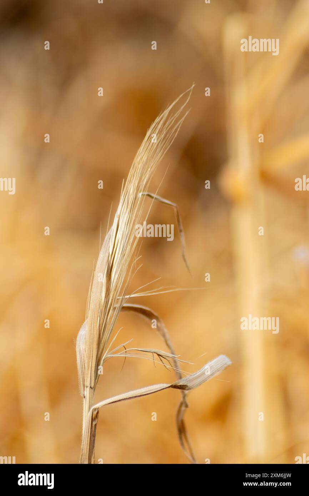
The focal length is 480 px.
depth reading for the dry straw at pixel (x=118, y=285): 258 mm
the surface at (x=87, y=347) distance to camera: 242 mm
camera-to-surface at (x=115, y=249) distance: 251 mm
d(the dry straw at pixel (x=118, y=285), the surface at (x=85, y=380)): 52 mm
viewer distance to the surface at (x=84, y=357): 242 mm
